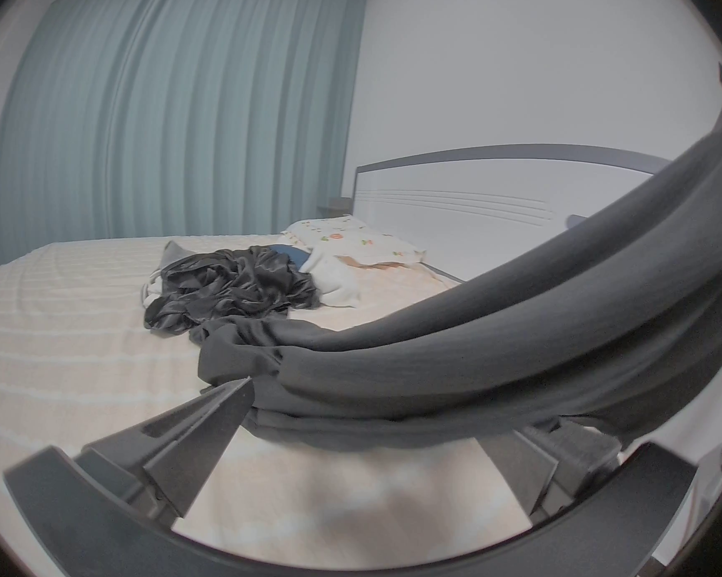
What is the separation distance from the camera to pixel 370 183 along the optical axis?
1.115 meters

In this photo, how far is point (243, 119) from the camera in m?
1.050

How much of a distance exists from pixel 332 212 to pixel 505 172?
3.792 ft

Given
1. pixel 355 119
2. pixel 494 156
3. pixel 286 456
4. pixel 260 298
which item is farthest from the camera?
pixel 355 119

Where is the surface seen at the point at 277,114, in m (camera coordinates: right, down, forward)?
(-0.556, -1.182, 1.136)

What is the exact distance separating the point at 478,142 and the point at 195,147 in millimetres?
1561

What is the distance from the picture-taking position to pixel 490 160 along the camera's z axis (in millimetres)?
523

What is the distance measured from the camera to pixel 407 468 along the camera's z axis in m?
0.169

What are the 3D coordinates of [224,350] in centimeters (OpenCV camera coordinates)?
(-13.0, 6.1, 18.2)

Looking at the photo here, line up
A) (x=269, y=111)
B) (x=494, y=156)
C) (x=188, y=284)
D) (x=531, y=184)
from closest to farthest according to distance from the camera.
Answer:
(x=188, y=284)
(x=531, y=184)
(x=494, y=156)
(x=269, y=111)

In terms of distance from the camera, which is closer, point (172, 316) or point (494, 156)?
point (172, 316)

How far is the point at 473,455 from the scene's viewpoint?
0.179 meters

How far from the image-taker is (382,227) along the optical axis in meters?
1.050

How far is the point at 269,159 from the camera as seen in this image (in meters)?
1.250

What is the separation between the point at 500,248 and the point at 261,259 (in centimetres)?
60.6

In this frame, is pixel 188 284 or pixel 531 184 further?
pixel 531 184

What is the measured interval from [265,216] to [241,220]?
173 mm

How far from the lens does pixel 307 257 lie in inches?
18.03

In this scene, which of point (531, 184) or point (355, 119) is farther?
point (355, 119)

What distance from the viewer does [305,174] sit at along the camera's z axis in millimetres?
1449

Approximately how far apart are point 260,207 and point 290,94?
85.3 cm

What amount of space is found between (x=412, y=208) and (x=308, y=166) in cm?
101.9

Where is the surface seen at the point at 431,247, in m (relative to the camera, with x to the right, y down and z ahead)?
(0.263, -0.151, 0.775)
